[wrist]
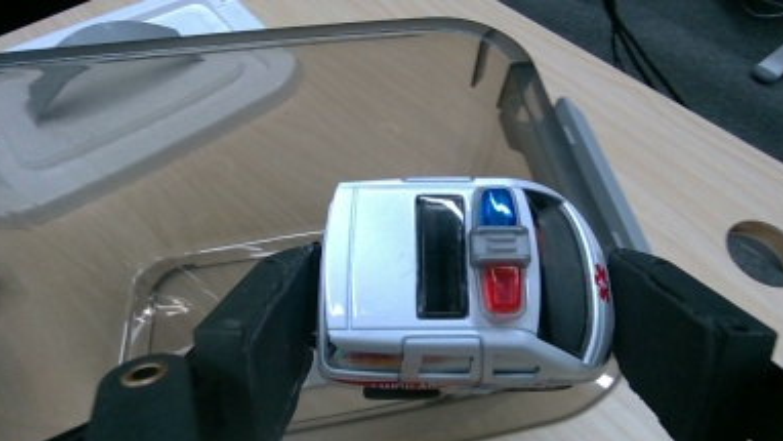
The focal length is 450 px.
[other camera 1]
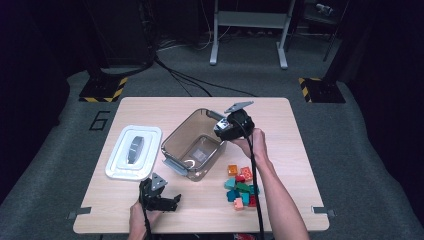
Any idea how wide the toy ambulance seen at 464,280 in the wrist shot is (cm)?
5.6 cm wide.

